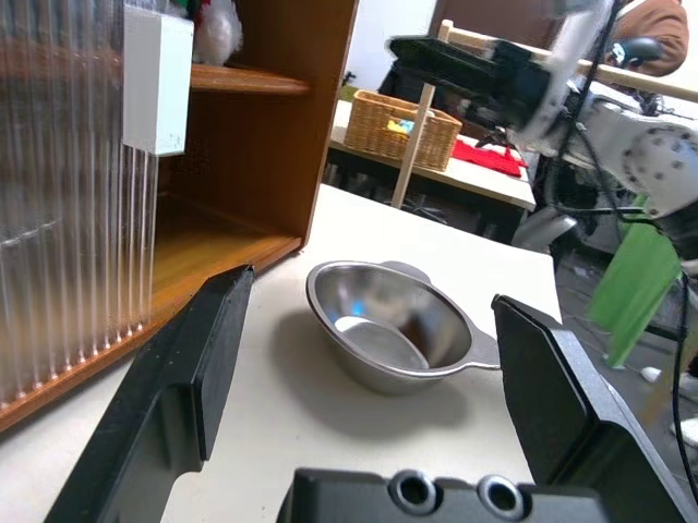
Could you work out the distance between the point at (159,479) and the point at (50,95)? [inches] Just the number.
6.3
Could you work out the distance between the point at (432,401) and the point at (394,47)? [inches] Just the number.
10.4
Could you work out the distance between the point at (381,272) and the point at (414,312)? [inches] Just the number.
1.7
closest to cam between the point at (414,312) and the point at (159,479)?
point at (159,479)
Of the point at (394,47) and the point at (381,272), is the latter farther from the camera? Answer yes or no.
Yes
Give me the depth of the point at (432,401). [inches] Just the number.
12.0
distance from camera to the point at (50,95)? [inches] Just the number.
6.4
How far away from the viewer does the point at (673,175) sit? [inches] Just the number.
11.9
